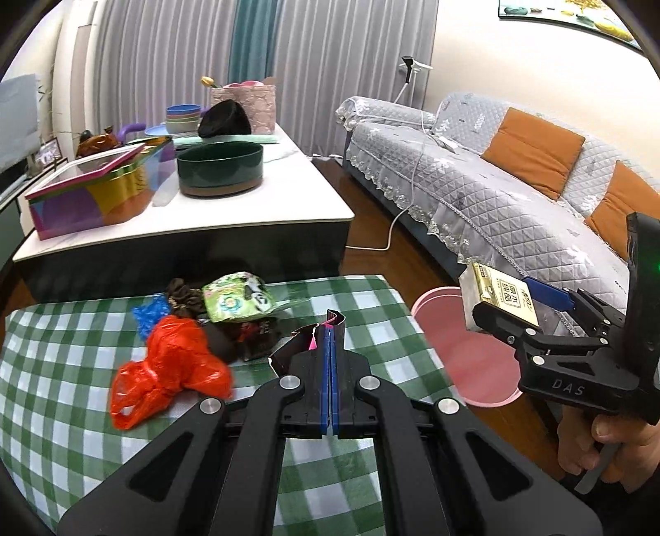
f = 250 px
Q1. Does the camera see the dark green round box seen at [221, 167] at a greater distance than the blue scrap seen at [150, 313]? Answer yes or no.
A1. Yes

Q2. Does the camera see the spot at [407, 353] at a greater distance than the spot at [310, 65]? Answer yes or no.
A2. No

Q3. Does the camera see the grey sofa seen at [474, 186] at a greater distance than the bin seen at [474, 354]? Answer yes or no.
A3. Yes

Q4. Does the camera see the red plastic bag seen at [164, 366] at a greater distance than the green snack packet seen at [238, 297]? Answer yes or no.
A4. No

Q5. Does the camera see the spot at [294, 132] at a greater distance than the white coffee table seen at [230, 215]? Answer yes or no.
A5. Yes

